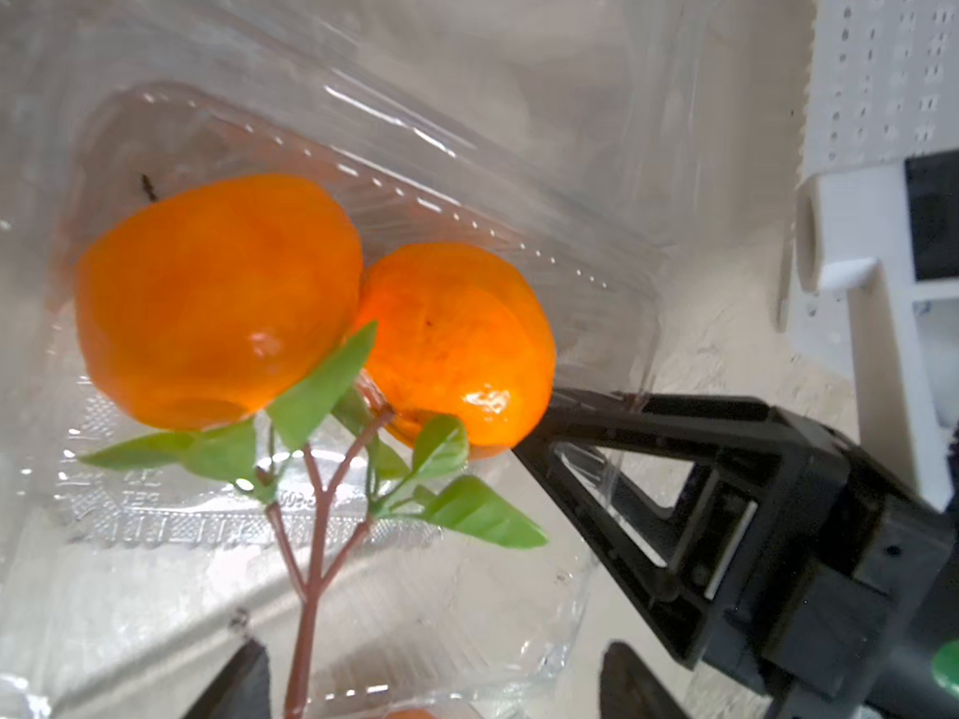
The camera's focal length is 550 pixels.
<question>Horizontal and vertical move so the jaws point at the orange at 220,287? Use metres. Number only. Count right and down as positive.</question>
<answer>(-0.040, -0.053)</answer>
<question>How deep is the orange at 220,287 relative to the fingertips, in the gripper's pointing direction? Use metres. Number only.</question>
<answer>0.032</answer>
